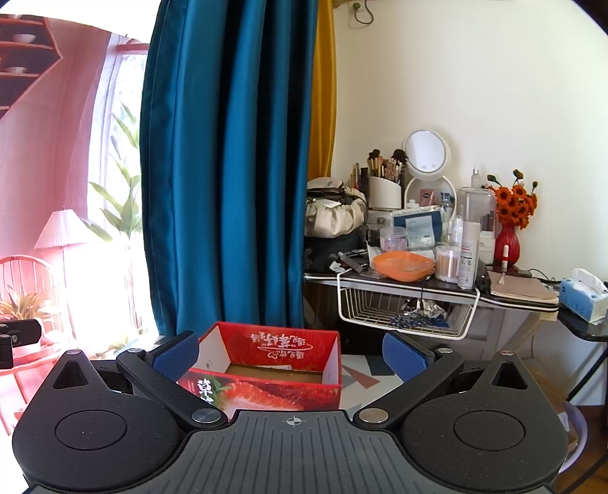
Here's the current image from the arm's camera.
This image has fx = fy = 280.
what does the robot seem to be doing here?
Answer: it looks like the gripper is reaching toward or around an open red cardboard box, maybe to pick it up or put something in it.
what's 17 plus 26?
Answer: 43
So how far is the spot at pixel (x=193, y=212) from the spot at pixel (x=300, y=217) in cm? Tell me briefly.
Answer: roughly 26.5 centimeters
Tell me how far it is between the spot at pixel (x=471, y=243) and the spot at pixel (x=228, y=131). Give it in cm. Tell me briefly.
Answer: Looks like 62.0 centimeters.
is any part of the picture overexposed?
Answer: yes, the area around the window on the left is washed out and very bright.
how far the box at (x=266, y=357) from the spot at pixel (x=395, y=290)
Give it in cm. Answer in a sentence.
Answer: It comes to 36.0 centimeters.
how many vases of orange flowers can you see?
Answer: just one
